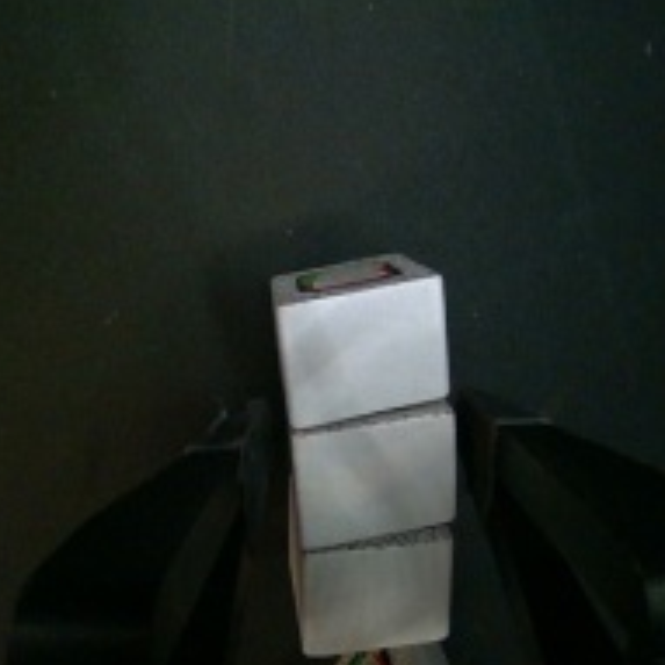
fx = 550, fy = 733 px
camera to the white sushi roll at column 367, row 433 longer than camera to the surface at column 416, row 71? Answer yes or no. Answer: no
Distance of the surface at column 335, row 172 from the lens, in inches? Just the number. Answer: 5.7
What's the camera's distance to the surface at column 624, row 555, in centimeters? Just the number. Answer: 7.3
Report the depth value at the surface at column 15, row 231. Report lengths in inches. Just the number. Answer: 5.4
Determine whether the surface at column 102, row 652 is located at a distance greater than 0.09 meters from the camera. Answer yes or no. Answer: no
